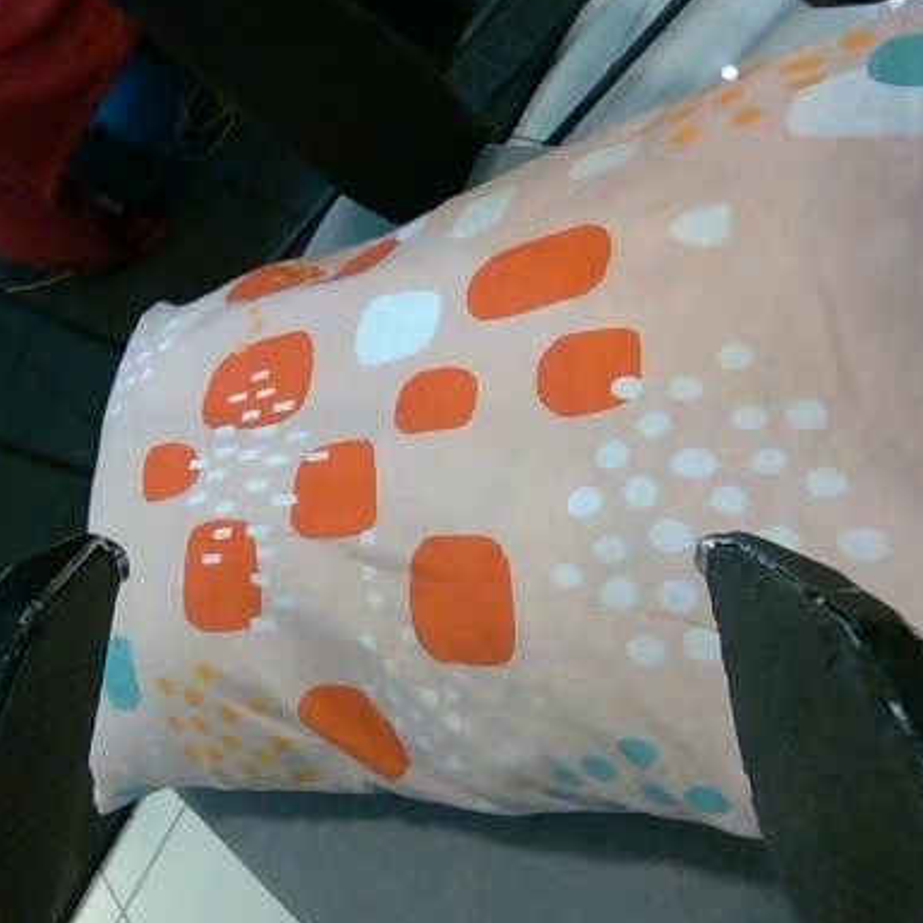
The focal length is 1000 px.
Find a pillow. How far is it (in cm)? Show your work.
Location: (415, 473)
Edge pixels: (598, 142), (598, 806)
Size in pixels = 806 - 142 = 664 px
Actual size ≈ 35.5 cm
Depth = focal length * actual size / size in pixels = 1000 * 35.5 / 664 = 53.5 cm
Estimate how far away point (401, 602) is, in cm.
50.6
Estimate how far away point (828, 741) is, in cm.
8.5
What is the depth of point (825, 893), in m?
0.09
